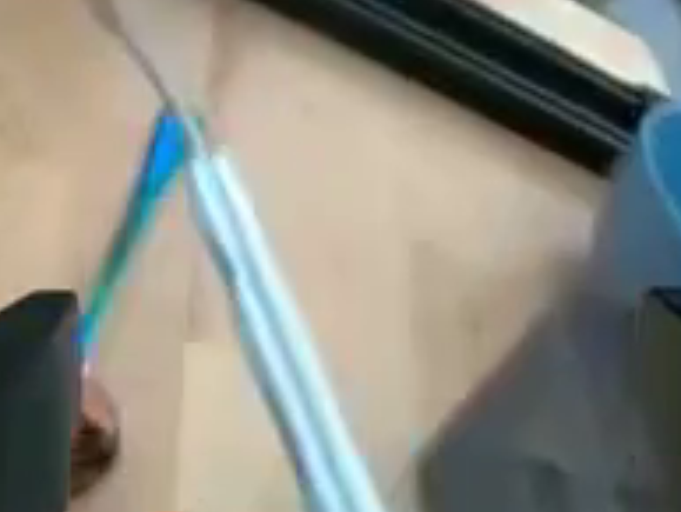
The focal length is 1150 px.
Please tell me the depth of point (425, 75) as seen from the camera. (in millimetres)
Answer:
About 558 millimetres.
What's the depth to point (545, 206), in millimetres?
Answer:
About 554 millimetres.
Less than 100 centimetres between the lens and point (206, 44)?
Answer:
Yes.
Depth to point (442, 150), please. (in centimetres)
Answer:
About 53.3 centimetres.
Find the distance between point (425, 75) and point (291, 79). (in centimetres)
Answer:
About 8.7 centimetres.
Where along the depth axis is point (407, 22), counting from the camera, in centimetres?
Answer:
About 55.0 centimetres.
